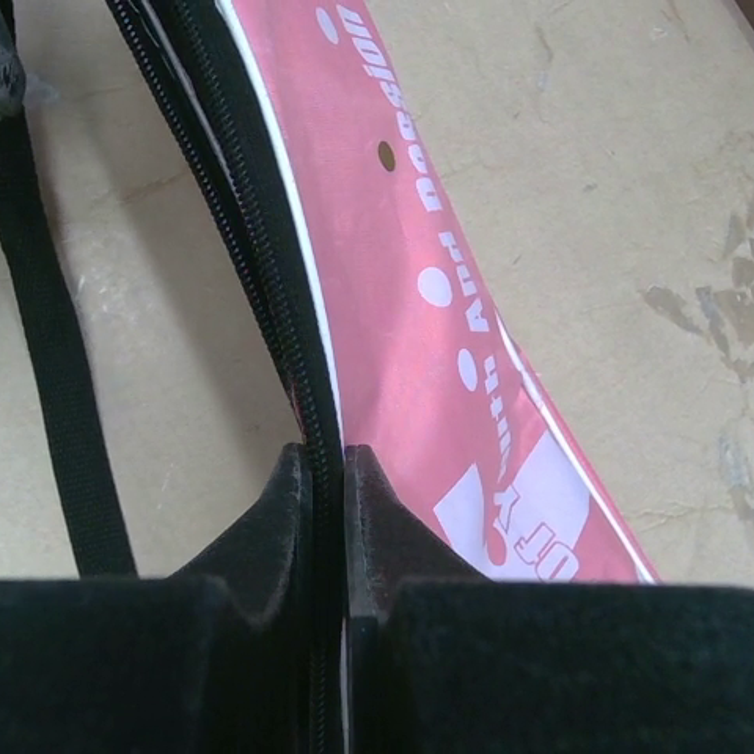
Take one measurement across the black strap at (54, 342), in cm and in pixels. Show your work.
Actual size ~ 1.8 cm
Edge pixels: (28, 349), (80, 336)
Size in pixels = sqrt((80 - 28)**2 + (349 - 336)**2) = 54 px
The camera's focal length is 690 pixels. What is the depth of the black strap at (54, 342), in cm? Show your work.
Distance = focal length * actual size / size in pixels = 690 * 1.8 / 54 = 23.0 cm
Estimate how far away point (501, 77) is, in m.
0.298
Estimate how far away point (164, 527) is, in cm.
24.0
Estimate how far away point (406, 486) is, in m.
0.166
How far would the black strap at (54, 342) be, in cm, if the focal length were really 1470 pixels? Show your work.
Distance = focal length * actual size / size in pixels = 1470 * 1.8 / 54 = 49.0 cm
